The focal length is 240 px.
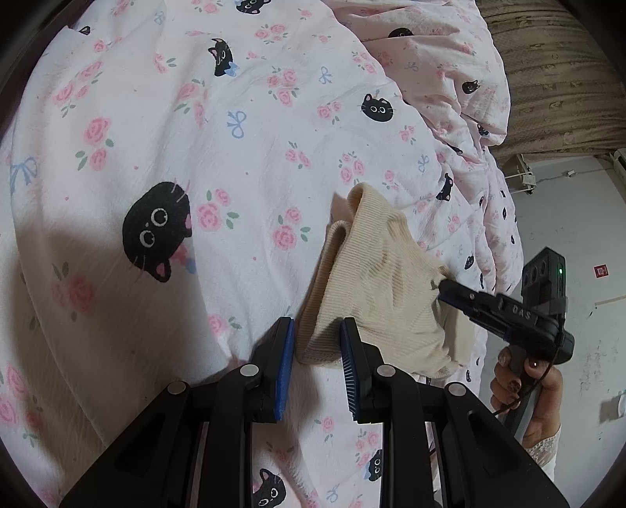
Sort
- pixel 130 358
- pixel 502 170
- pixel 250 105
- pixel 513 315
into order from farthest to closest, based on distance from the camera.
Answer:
1. pixel 502 170
2. pixel 513 315
3. pixel 250 105
4. pixel 130 358

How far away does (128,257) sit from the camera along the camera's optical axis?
0.064 m

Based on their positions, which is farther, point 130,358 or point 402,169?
point 402,169

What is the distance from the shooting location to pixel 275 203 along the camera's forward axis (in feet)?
0.395

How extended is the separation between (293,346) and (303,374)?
0.017 m

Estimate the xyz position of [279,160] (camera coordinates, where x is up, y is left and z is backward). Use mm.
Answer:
(58, 19, -125)

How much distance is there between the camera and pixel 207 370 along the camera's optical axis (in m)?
0.077

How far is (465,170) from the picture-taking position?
0.913ft

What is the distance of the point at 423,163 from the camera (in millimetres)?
205

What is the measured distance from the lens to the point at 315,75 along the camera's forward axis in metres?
0.145

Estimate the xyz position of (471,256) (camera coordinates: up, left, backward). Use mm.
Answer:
(11, -248, -320)

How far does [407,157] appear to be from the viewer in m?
0.195

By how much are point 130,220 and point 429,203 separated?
0.251 m

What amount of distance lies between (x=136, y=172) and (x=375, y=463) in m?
0.239

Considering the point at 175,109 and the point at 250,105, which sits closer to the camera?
the point at 175,109

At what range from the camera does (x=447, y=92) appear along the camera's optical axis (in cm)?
19.2

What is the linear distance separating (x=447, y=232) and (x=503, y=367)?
171mm

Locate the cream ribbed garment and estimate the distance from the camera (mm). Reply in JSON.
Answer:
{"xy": [375, 289], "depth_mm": 151}
